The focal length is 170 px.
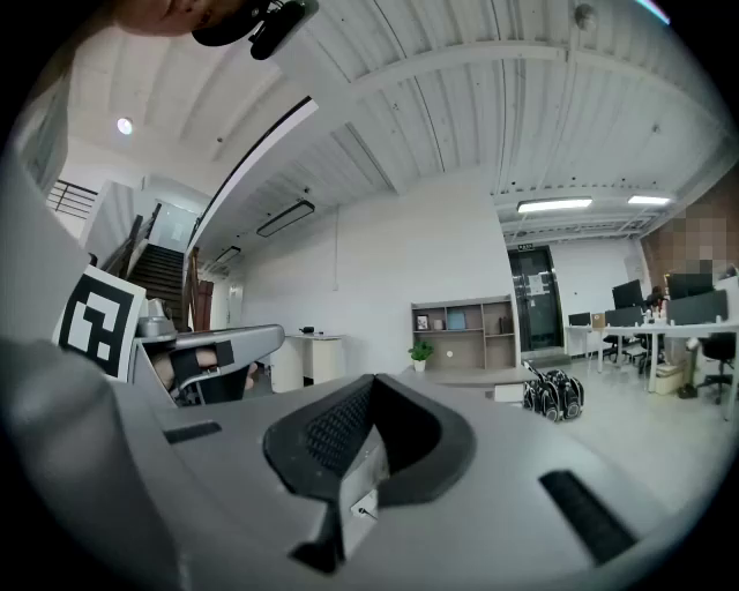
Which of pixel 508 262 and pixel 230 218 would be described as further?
pixel 230 218

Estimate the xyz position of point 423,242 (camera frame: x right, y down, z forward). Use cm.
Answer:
(51.3, -50.9, 178.0)

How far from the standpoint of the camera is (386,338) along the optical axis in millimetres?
1799

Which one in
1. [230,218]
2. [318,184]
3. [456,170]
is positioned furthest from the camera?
[230,218]

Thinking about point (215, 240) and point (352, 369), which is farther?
point (215, 240)

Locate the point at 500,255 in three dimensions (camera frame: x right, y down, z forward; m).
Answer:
(1.170, -0.327, 1.402)

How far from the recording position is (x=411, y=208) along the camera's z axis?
6.258 ft

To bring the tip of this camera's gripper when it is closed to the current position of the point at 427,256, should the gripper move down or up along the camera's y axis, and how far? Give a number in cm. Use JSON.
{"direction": "up", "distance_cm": 40.3}

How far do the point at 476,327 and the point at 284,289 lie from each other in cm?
281.7

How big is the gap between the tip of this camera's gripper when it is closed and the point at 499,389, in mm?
1324

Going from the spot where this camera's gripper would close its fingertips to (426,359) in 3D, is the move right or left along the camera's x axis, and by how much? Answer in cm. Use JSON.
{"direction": "right", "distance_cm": 50.3}

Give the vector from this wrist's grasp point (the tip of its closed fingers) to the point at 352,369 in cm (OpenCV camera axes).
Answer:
(-25.1, 87.1, 180.7)

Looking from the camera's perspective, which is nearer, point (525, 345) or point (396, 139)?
point (396, 139)

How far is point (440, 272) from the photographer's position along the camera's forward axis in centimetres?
164.7

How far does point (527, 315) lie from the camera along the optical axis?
307.3cm

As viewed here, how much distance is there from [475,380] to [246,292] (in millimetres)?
4470

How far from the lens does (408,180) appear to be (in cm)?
198.7

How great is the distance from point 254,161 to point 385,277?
1.858 meters

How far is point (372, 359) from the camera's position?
6.001 feet

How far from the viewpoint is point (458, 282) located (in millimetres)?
1555

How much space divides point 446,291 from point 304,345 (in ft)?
6.262

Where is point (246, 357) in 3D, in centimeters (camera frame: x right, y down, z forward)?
(-10.4, 5.4, 11.7)

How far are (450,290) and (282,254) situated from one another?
2902 mm

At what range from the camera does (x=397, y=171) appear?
5.590 ft

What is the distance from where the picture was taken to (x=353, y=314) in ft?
6.665

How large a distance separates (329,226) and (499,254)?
2.235 m

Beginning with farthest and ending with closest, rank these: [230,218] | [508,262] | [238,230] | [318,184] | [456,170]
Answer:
[238,230] > [230,218] > [318,184] > [456,170] > [508,262]
